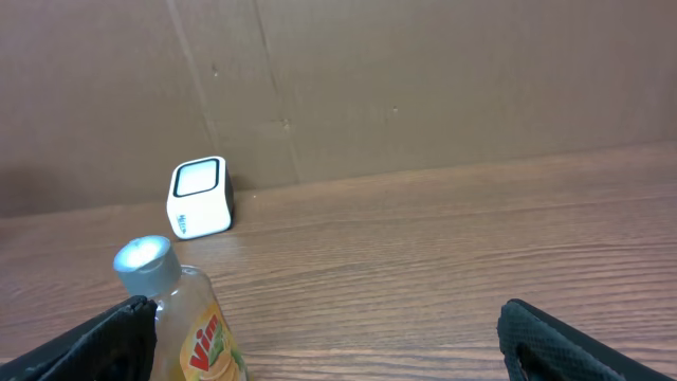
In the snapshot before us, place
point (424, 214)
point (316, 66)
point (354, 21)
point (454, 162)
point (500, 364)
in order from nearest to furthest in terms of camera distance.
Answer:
point (500, 364) → point (424, 214) → point (354, 21) → point (316, 66) → point (454, 162)

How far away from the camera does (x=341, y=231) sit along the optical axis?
479mm

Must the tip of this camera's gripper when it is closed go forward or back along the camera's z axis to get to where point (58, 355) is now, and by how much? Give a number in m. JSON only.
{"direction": "back", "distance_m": 0.032}

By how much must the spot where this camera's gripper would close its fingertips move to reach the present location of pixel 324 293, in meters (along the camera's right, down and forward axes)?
(-0.012, 0.079, 0.277)

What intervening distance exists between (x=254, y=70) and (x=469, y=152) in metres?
0.394

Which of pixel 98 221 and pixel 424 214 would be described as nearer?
pixel 424 214

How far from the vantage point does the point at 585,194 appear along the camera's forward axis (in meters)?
0.454

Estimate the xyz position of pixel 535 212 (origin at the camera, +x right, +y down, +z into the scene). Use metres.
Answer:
(0.257, 0.030, 0.437)

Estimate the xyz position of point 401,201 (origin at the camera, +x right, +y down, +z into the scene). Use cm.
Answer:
(10.1, 1.9, 52.4)

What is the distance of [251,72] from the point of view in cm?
58.0

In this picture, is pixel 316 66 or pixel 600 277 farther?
pixel 316 66

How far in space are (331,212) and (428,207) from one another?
14.7 centimetres

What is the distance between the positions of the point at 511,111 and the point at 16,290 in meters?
0.794

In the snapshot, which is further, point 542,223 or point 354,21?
point 354,21

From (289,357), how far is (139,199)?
0.578 meters

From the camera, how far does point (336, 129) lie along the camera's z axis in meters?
0.604

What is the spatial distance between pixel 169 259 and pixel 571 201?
47.5cm

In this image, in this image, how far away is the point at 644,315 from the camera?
281 mm

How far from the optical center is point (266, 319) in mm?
352

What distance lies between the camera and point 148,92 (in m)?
0.619

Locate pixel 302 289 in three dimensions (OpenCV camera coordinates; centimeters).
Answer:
(-3.8, 11.3, 38.5)

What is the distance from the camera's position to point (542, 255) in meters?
0.366

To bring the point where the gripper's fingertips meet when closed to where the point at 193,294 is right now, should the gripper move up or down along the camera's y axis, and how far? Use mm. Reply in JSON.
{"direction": "down", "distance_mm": 31}

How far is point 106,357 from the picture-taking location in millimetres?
75

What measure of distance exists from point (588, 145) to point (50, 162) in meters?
1.034

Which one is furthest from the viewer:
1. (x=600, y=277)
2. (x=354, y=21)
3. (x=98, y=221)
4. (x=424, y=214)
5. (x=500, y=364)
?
(x=98, y=221)

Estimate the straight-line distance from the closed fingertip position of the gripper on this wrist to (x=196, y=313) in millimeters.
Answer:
150
